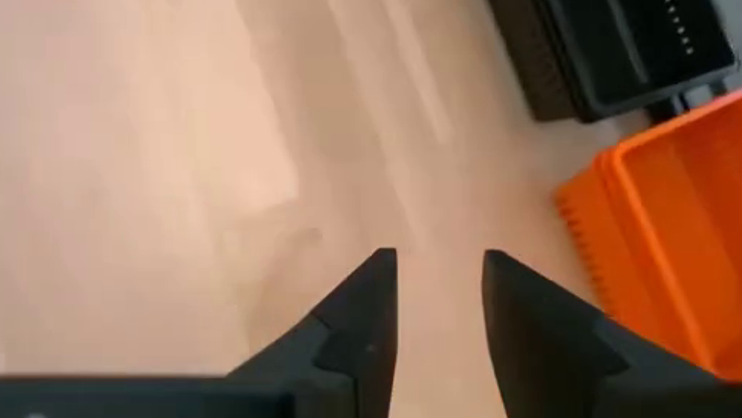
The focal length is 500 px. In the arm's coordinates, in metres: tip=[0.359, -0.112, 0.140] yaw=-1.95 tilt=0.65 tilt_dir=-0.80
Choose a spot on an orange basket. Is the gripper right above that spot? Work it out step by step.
Orange basket: at (704, 242)
Going straight down, the gripper lands at: (328, 288)
Offset right in the picture ≈ 0.251 m
Offset up in the picture ≈ 0.032 m
Picture right, in the arm's axes = (cos(yaw), sin(yaw)) = (cos(-1.95), sin(-1.95)) = (-0.370, -0.929)
Picture up, in the arm's axes = (-sin(yaw), cos(yaw)) = (0.929, -0.370)
Move = offset right × picture right + offset up × picture up = 0.251 × (-0.370, -0.929) + 0.032 × (0.929, -0.370) = (-0.063, -0.245) m
Target = tip + move = (0.359, -0.112) + (-0.063, -0.245) = (0.296, -0.357) m
Length of the move = √((-0.063)² + (-0.245)²) = 0.253 m
Lined up (within 0.02 m)? 0.253 ≥ 0.02, so no
